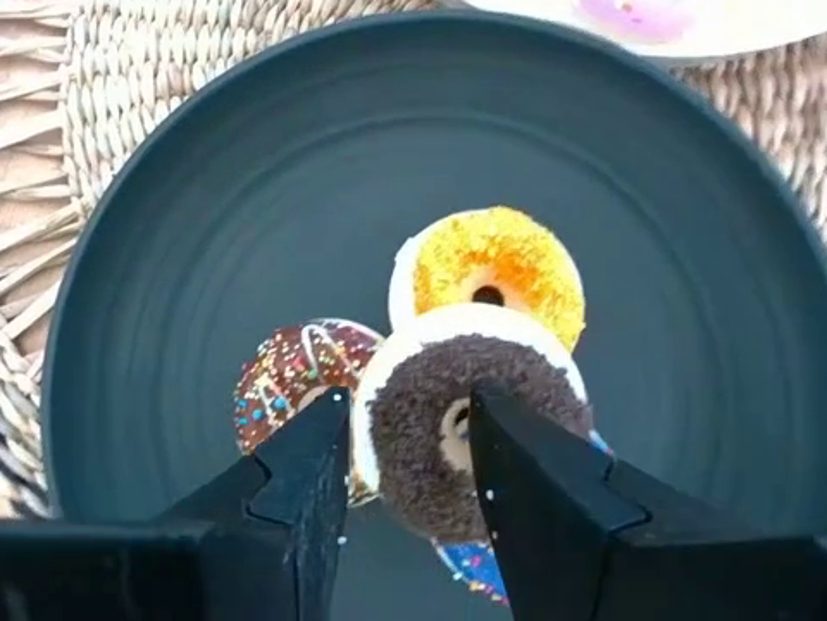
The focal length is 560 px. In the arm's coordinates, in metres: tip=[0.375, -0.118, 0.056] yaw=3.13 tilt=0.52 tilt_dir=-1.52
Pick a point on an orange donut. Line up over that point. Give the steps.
Orange donut: pixel (485, 276)
Spot straight below the gripper: (394, 413)
Error right in the picture ≈ 0.024 m
Error up in the picture ≈ 0.033 m
Picture right, in the arm's axes = (cos(yaw), sin(yaw)) = (cos(3.13), sin(3.13)) = (-1.000, 0.012)
Picture up, in the arm's axes = (-sin(yaw), cos(yaw)) = (-0.012, -1.000)
Move = error right × picture right + error up × picture up = 0.024 × (-1.000, 0.012) + 0.033 × (-0.012, -1.000) = (-0.024, -0.033) m
New position = tip + move = (0.375, -0.118) + (-0.024, -0.033) = (0.351, -0.151) m
Length of the move = √((-0.024)² + (-0.033)²) = 0.041 m
Lined up already (within 0.02 m)? 0.041 ≥ 0.02, so no
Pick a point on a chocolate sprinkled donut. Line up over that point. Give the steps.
Chocolate sprinkled donut: pixel (286, 371)
Spot straight below the gripper: (394, 413)
Error right in the picture ≈ -0.025 m
Error up in the picture ≈ 0.011 m
Picture right, in the arm's axes = (cos(yaw), sin(yaw)) = (cos(3.13), sin(3.13)) = (-1.000, 0.012)
Picture up, in the arm's axes = (-sin(yaw), cos(yaw)) = (-0.012, -1.000)
Move = error right × picture right + error up × picture up = -0.025 × (-1.000, 0.012) + 0.011 × (-0.012, -1.000) = (0.025, -0.011) m
New position = tip + move = (0.375, -0.118) + (0.025, -0.011) = (0.400, -0.129) m
Length of the move = √(0.025² + (-0.011)²) = 0.027 m
Lined up already (within 0.02 m)? 0.027 ≥ 0.02, so no
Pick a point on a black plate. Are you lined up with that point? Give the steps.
Black plate: pixel (183, 259)
Spot straight below the gripper: (394, 413)
Error right in the picture ≈ -0.056 m
Error up in the picture ≈ 0.042 m
Picture right, in the arm's axes = (cos(yaw), sin(yaw)) = (cos(3.13), sin(3.13)) = (-1.000, 0.012)
Picture up, in the arm's axes = (-sin(yaw), cos(yaw)) = (-0.012, -1.000)
Move = error right × picture right + error up × picture up = -0.056 × (-1.000, 0.012) + 0.042 × (-0.012, -1.000) = (0.055, -0.043) m
New position = tip + move = (0.375, -0.118) + (0.055, -0.043) = (0.430, -0.161) m
Length of the move = √(0.055² + (-0.043)²) = 0.070 m
Lined up (within 0.02 m)? 0.070 ≥ 0.02, so no
